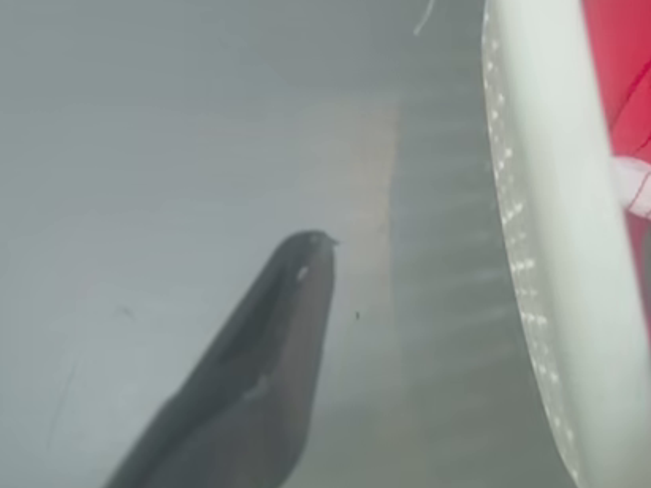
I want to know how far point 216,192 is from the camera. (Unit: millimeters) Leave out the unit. 258
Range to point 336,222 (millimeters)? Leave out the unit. 254
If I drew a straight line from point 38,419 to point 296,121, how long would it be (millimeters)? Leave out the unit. 119
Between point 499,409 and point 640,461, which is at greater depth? point 499,409
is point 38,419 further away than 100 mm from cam Yes
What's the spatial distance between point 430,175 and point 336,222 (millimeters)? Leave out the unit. 34
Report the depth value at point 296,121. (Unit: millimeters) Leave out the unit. 257
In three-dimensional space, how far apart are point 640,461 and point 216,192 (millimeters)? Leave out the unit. 196
